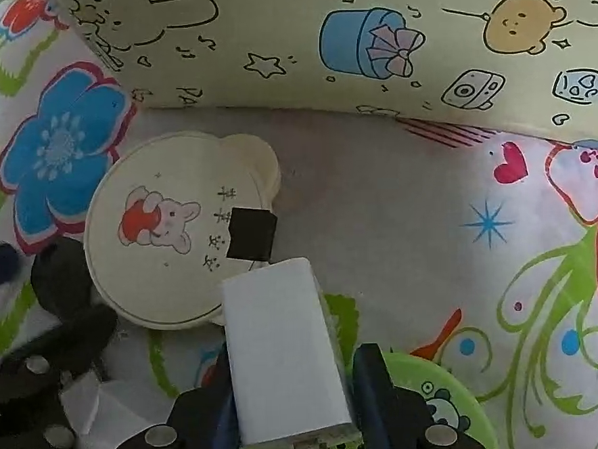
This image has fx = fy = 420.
Estimate the camera's range to the white charger block. Spell it out. (Use "can't see it" if it's out of view.)
nine centimetres
